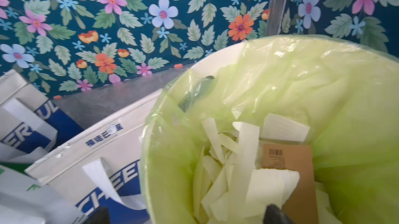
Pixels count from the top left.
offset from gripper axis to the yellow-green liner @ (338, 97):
177 millimeters to the right, then 5 millimeters up
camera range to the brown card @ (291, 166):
293 millimeters
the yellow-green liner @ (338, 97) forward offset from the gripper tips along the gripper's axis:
134 millimeters
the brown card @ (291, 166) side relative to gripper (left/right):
right
